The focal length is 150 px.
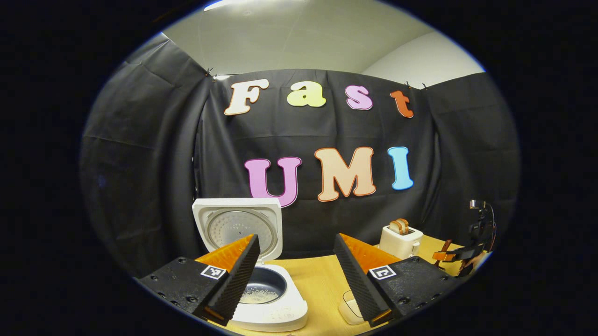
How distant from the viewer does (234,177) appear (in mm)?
749

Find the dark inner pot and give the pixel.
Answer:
[264,289]

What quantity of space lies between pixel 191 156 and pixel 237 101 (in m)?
0.475

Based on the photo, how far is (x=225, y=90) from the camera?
0.803 meters

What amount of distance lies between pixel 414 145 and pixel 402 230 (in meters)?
0.644

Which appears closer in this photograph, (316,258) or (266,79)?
(316,258)

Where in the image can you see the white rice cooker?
[280,317]

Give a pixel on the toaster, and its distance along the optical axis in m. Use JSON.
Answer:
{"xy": [399, 239], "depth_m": 0.417}

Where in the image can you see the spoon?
(446, 246)

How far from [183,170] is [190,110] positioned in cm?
39.0

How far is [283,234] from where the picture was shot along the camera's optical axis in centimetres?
69.2

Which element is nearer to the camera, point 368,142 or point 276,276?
point 276,276

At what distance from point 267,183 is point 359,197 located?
0.495 metres

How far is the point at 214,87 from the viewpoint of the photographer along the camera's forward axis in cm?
79.4

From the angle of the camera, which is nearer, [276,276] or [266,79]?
[276,276]

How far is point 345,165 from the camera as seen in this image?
729mm

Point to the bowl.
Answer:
[349,308]

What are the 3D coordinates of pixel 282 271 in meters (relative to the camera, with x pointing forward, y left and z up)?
(0.335, 0.046, -0.335)

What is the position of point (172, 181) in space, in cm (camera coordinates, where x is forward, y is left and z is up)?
(51.2, 58.6, -6.3)

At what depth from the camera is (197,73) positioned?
58.3 centimetres

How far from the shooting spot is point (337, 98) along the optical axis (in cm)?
76.6

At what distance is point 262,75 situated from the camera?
2.682ft
